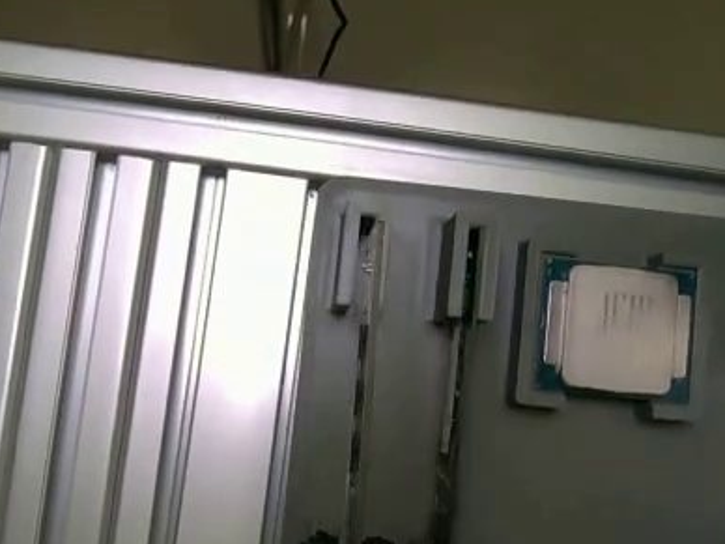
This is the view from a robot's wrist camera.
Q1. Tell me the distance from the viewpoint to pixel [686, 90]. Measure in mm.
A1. It's about 1271 millimeters away.

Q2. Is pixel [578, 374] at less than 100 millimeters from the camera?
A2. No.

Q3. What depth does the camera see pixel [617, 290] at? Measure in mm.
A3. That's 256 millimeters.

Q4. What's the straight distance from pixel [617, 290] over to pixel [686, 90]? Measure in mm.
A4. Around 1141 millimeters, point to point.

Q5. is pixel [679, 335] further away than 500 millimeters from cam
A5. No.

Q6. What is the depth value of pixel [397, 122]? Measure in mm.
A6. The camera is 280 millimeters from pixel [397, 122].

